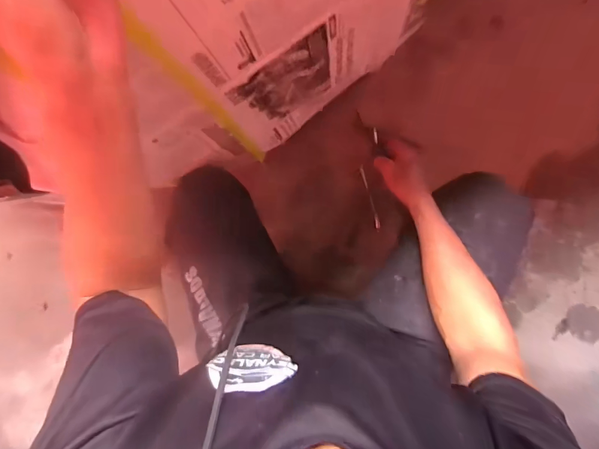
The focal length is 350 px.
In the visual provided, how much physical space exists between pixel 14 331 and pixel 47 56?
3.877 ft

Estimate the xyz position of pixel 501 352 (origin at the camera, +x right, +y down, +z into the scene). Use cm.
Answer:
(23.5, 15.0, 41.8)

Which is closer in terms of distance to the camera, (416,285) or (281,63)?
(281,63)

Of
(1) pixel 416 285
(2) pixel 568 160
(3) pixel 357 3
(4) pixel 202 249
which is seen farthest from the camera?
(2) pixel 568 160

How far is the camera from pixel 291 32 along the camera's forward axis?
45.8cm

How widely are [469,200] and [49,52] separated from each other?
0.564 meters

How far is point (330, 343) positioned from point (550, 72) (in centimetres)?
104.1

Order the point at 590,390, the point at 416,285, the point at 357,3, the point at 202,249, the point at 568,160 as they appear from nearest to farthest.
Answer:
the point at 357,3 → the point at 416,285 → the point at 202,249 → the point at 590,390 → the point at 568,160

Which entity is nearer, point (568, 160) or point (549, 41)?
point (568, 160)

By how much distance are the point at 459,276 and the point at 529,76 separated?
0.852 meters

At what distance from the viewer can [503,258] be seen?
574 mm

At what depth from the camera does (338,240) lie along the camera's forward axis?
3.062ft

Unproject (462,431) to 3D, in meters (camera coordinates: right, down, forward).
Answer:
(0.122, 0.156, 0.269)

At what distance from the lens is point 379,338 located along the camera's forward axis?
42.3 cm

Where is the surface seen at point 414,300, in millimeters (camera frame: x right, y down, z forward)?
(184, 122, 571)

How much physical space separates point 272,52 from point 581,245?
83.0 cm

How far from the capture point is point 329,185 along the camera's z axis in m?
0.978

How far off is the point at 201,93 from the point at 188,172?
23.2 cm

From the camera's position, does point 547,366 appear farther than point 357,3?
Yes

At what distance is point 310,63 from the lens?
559mm

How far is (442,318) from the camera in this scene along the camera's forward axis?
1.623 feet

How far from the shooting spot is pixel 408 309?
0.577m

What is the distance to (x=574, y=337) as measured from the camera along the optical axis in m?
0.818
